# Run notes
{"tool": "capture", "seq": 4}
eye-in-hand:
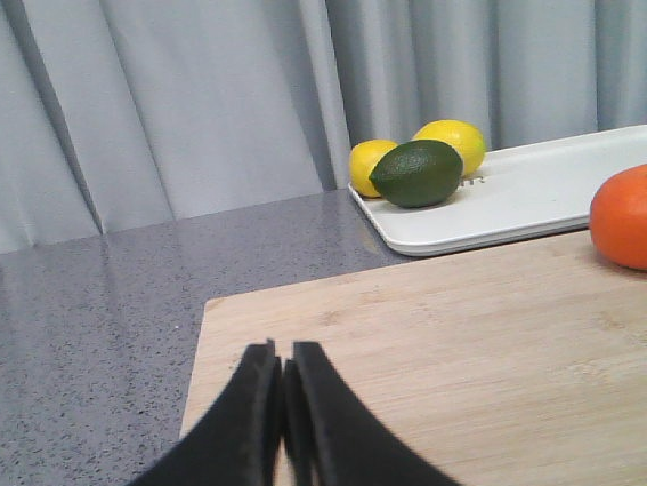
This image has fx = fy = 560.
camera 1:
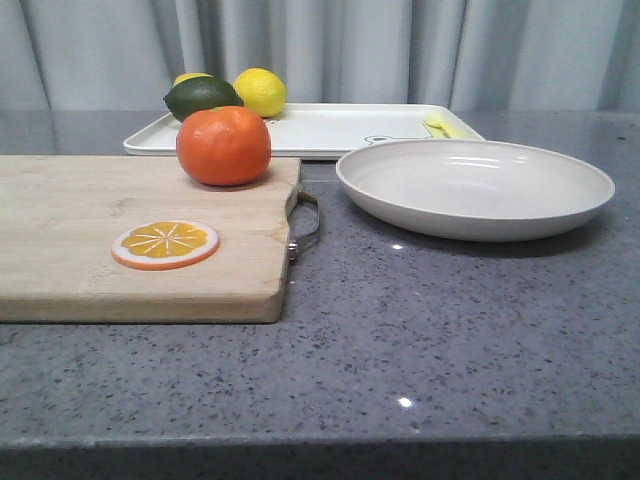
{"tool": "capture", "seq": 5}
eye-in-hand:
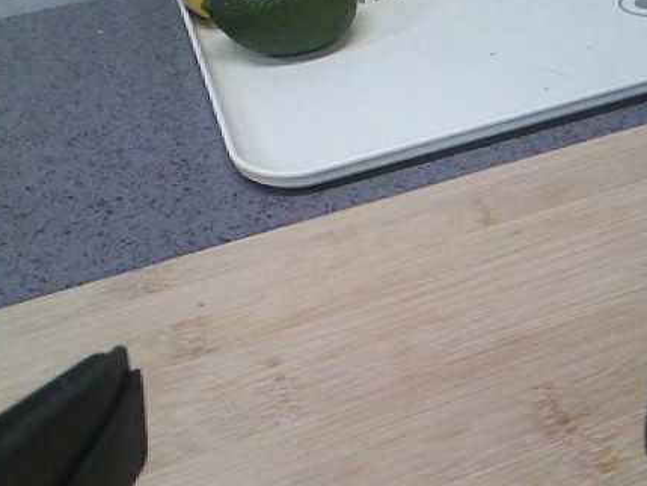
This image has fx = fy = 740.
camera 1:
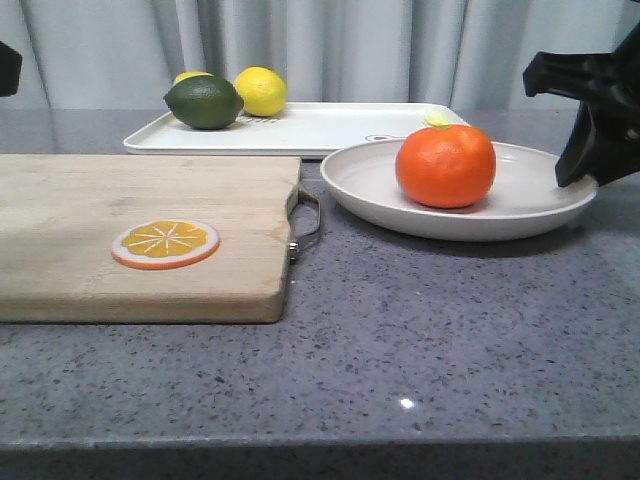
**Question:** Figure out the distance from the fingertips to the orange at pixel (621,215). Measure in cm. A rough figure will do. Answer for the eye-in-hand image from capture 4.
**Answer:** 27cm

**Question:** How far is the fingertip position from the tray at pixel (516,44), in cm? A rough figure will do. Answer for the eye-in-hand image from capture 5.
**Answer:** 35cm

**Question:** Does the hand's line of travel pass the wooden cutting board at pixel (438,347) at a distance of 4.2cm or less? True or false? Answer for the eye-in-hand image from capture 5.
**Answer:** False

